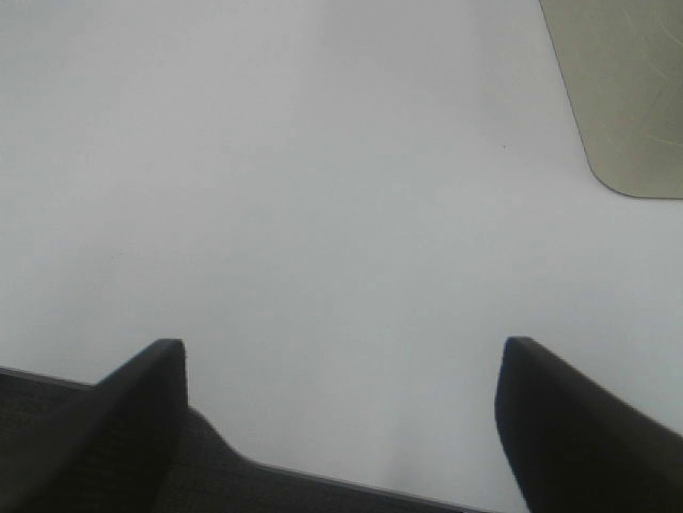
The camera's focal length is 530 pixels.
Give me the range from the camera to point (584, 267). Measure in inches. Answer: Close to 14.9 inches.
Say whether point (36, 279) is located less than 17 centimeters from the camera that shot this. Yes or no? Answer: No.
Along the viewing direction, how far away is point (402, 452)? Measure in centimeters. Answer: I'd estimate 31.2 centimeters.
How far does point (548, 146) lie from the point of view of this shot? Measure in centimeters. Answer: 43.8 centimeters, roughly.
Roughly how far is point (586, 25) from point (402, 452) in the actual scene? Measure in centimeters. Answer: My estimate is 35.3 centimeters.
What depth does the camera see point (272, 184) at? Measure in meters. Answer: Approximately 0.413 meters.
